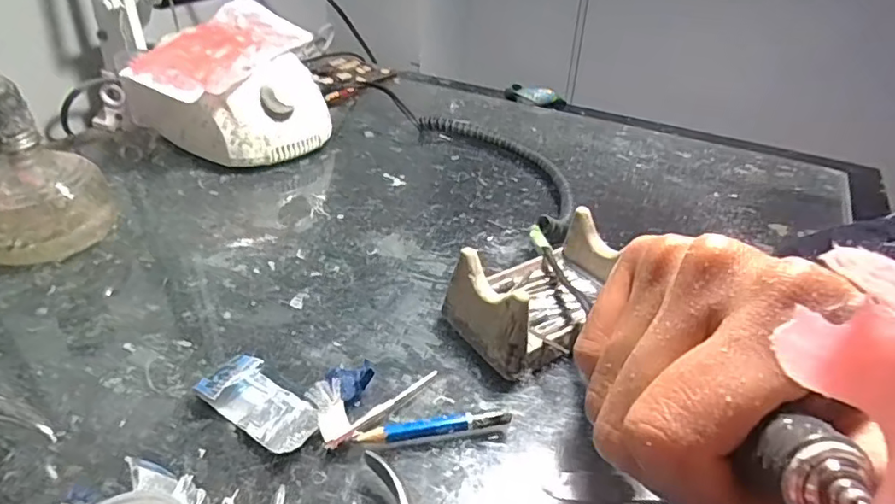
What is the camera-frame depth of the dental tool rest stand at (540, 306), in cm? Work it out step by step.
Edge pixels: (460, 336), (616, 250)
True size across the view ≈ 9.4 cm
Apparent size = √((616 - 460)² + (336 - 250)²) = 178 px
Focal length ≈ 560 px
Depth = focal length · true size / apparent size = 560 · 9.4 / 178 = 29.6 cm
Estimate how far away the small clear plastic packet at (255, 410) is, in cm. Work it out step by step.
Edge pixels: (218, 369), (302, 445)
True size across the view ≈ 5.0 cm
Apparent size = √((302 - 218)² + (445 - 369)²) = 113 px
Depth = focal length · true size / apparent size = 560 · 5.0 / 113 = 24.8 cm
